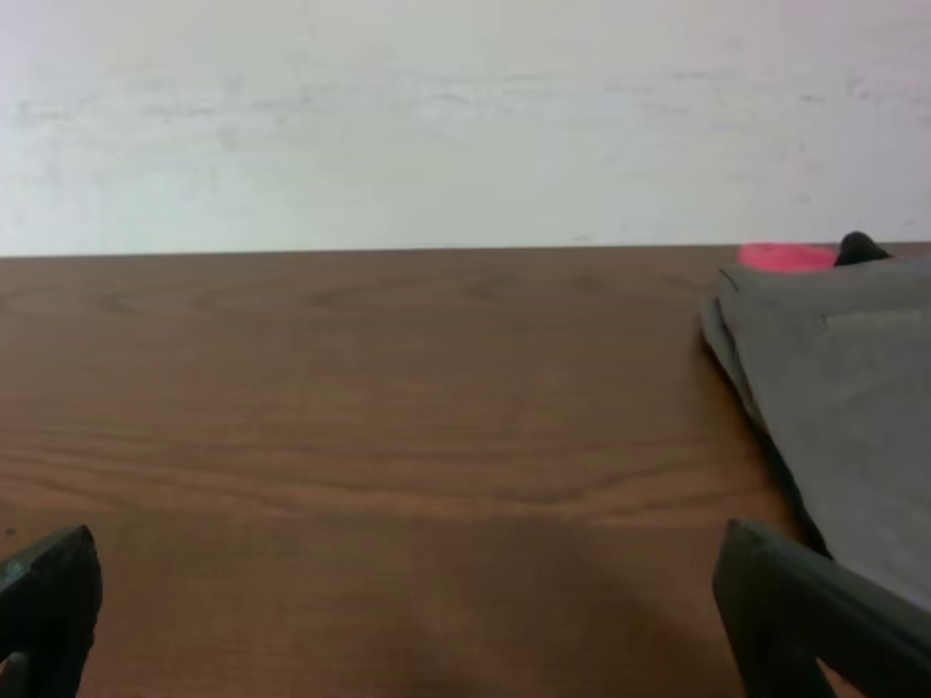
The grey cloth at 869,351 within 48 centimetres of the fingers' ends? Yes.
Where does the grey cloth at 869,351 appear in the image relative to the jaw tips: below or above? Above.
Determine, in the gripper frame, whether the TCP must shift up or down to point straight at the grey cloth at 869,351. Down.
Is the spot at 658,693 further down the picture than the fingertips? Yes.
